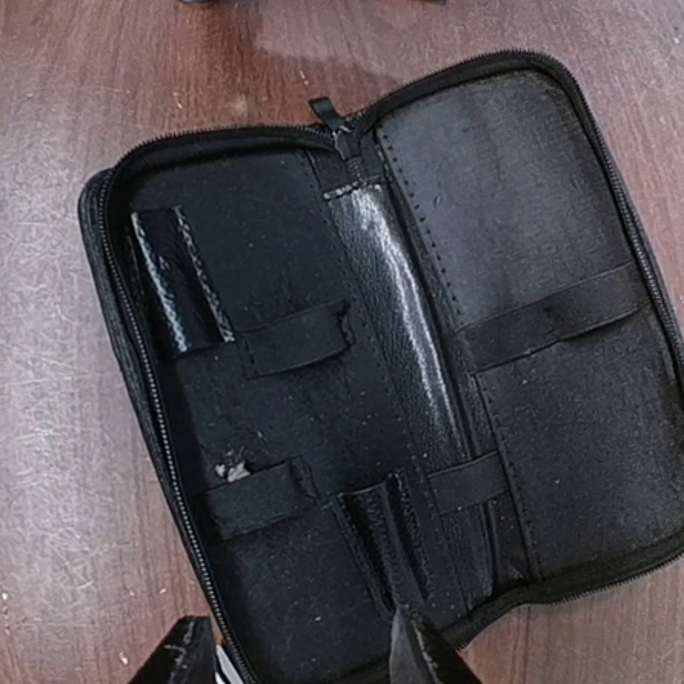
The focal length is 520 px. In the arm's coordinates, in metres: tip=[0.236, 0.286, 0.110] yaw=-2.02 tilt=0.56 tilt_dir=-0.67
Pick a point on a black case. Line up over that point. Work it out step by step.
Black case: at (398, 345)
Going straight down, the gripper lands at: (270, 547)
Offset right in the image ≈ 0.048 m
Offset up in the image ≈ 0.072 m
Image right, in the arm's axes = (cos(yaw), sin(yaw)) = (cos(-2.02), sin(-2.02)) = (-0.434, -0.901)
Image up, in the arm's axes = (-sin(yaw), cos(yaw)) = (0.901, -0.434)
Move = offset right · image right + offset up · image up = 0.048 · (-0.434, -0.901) + 0.072 · (0.901, -0.434) = (0.044, -0.074) m
Target = tip + move = (0.236, 0.286) + (0.044, -0.074) = (0.280, 0.212) m
Distance to move = √(0.044² + (-0.074)²) = 0.086 m
Already lined up (within 0.02 m)? 0.086 ≥ 0.02, so no
